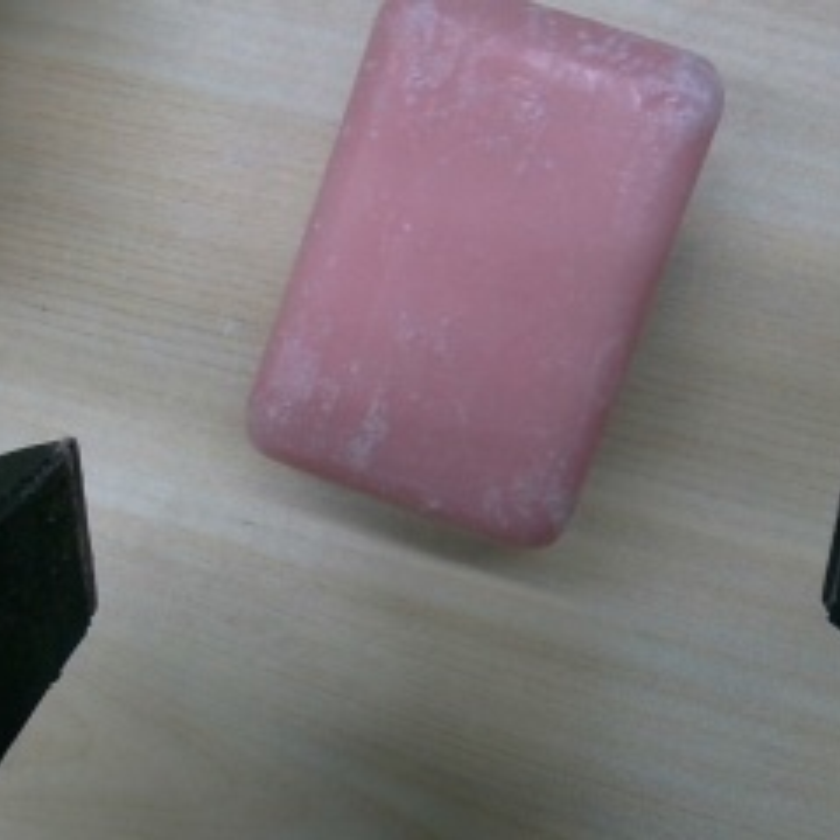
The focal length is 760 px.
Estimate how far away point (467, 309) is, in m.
0.111
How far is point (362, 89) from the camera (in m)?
0.113
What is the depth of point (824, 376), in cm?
13.4
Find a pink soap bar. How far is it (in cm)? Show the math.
Location: (530, 131)
Opposite edges: (318, 199), (642, 313)
Apparent size = sqrt((642 - 318)**2 + (313 - 199)**2) = 343 px
Real size ~ 5.0 cm
Depth = focal length * real size / apparent size = 760 * 5.0 / 343 = 11.1 cm
